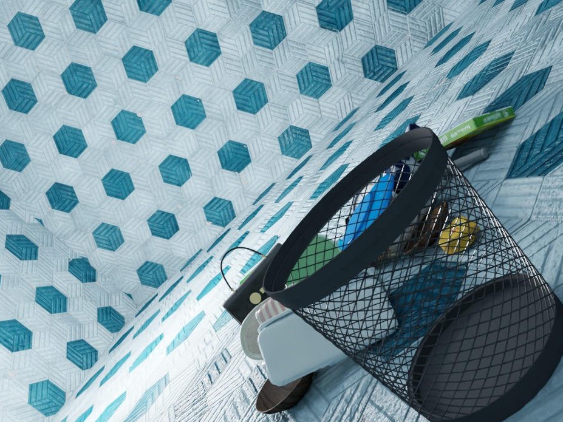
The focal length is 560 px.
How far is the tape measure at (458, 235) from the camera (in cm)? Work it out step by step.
Edges: (445, 252), (475, 222)
Physical size ≈ 6.3 cm
Size in pixels = √((475 − 445)² + (252 − 222)²) = 42 px
Distance = focal length × physical size ÷ size in pixels = 560 × 6.3 ÷ 42 = 84.0 cm
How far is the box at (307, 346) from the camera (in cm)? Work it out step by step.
Edges: (263, 360), (387, 297)
Physical size ≈ 21.2 cm
Size in pixels = √((387 − 263)² + (360 − 297)²) = 139 px
Distance = focal length × physical size ÷ size in pixels = 560 × 21.2 ÷ 139 = 85.4 cm
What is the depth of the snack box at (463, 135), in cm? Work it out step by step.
Edges: (414, 156), (512, 108)
Physical size ≈ 21.7 cm
Size in pixels = √((512 − 414)² + (156 − 108)²) = 109 px
Distance = focal length × physical size ÷ size in pixels = 560 × 21.7 ÷ 109 = 111.5 cm
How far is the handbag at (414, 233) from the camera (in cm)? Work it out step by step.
Edges: (440, 199), (378, 265)
Physical size ≈ 16.4 cm
Size in pixels = √((440 − 378)² + (265 − 199)²) = 91 px
Distance = focal length × physical size ÷ size in pixels = 560 × 16.4 ÷ 91 = 100.9 cm
